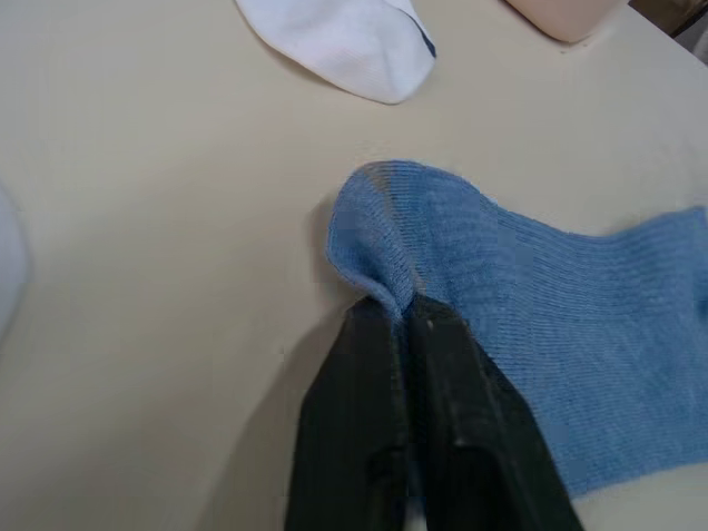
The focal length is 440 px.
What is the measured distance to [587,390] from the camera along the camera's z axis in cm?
11.7

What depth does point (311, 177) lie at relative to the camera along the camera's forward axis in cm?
11.8

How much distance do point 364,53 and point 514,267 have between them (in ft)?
0.299

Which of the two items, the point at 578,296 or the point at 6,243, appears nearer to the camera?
the point at 6,243

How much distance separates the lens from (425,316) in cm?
8.3

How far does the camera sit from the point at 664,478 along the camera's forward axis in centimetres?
12.1

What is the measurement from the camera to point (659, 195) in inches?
8.54

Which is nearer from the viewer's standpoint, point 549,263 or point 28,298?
point 28,298

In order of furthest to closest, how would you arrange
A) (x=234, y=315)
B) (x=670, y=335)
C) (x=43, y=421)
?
1. (x=670, y=335)
2. (x=234, y=315)
3. (x=43, y=421)

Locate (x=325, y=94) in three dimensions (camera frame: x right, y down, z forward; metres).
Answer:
(-0.009, -0.056, 0.144)

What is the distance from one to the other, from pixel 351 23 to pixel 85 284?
131mm

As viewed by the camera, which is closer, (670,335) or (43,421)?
(43,421)

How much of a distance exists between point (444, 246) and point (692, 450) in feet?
0.315

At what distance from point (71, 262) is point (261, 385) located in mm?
42

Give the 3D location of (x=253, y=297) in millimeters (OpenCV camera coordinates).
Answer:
(-21, 7, 93)

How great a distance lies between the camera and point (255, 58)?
139mm

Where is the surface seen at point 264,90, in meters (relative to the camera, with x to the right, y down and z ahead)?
(-0.027, -0.053, 0.132)

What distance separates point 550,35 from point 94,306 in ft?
0.985

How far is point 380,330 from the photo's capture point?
79 millimetres

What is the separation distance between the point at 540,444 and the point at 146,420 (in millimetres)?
62

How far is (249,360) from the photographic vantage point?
3.39 inches

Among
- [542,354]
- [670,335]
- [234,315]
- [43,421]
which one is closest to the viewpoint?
[43,421]

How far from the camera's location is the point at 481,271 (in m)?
0.112
